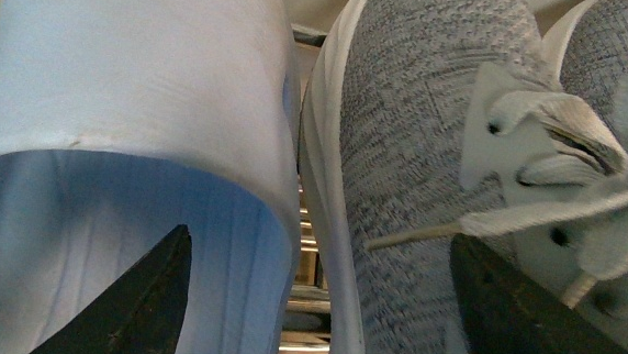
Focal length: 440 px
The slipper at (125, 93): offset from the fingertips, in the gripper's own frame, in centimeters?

left by 4.2 centimeters; up by 3.3 centimeters; forward by 0.7 centimeters

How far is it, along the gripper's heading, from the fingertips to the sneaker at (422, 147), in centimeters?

2.7 centimeters

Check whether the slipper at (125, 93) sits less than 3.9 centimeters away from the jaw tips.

no

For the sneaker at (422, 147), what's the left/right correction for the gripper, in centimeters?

right by 2.8 centimeters

